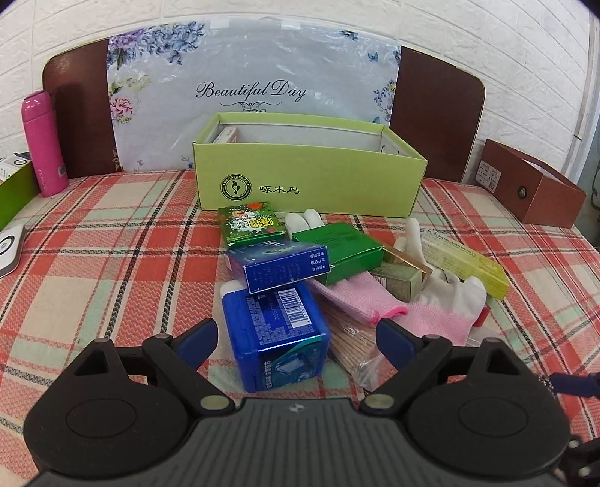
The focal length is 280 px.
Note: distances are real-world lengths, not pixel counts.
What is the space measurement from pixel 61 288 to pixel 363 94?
0.497m

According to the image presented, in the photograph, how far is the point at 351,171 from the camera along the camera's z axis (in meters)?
0.306

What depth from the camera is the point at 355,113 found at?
0.416 meters

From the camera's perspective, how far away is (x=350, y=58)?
355 mm

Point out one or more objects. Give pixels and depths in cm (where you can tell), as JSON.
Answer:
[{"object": "brown box", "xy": [540, 194]}, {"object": "open lime-green box", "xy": [312, 187], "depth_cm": 31.7}, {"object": "plaid-covered table", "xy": [111, 262], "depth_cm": 24.6}]

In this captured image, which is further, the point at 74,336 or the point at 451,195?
the point at 451,195

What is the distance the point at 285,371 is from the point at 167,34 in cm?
46.4

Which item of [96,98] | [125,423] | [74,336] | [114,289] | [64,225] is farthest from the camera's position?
[96,98]

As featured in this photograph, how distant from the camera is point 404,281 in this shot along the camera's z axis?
212mm

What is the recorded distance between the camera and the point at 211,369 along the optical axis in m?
0.181

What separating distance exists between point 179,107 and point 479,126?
0.595 meters

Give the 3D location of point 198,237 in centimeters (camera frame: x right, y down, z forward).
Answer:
(-10.5, -1.8, 28.8)

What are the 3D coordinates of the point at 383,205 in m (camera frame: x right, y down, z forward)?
(0.112, -0.062, 0.343)

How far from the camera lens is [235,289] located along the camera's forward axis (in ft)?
0.727

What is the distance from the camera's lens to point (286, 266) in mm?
168

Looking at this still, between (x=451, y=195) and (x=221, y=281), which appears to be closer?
(x=221, y=281)

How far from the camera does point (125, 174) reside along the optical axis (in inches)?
15.72

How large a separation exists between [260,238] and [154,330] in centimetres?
13.2
